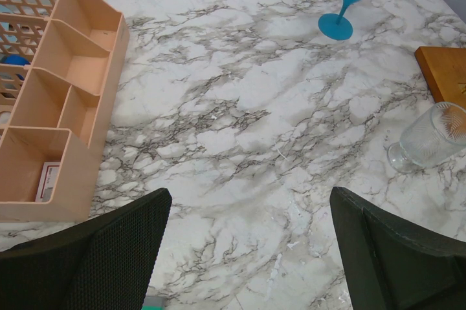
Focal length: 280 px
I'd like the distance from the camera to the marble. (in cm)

Approximately 46.0 cm.

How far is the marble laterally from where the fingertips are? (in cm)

Right by 1.0 cm.

